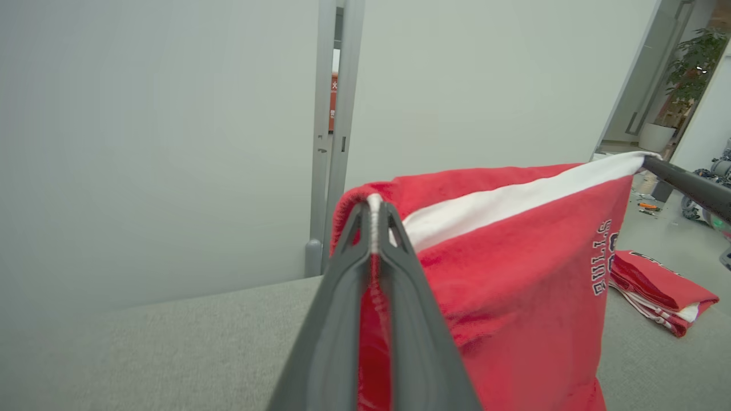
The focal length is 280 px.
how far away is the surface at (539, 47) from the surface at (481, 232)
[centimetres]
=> 78.6 centimeters.
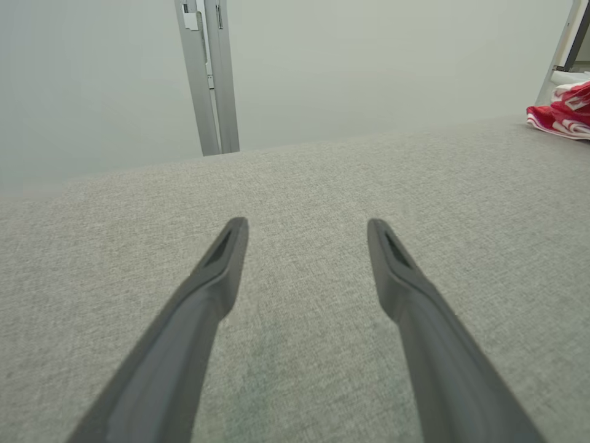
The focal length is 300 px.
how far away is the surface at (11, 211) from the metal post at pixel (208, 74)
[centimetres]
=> 41.8 centimeters.
